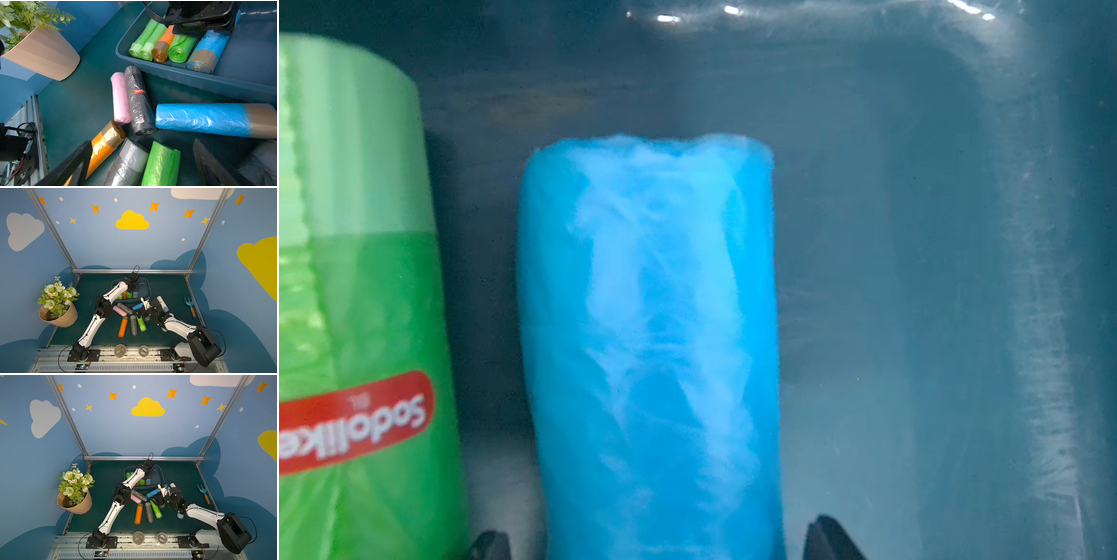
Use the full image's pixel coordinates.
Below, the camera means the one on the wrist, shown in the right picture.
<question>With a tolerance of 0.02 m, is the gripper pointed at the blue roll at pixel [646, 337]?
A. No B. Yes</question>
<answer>A</answer>
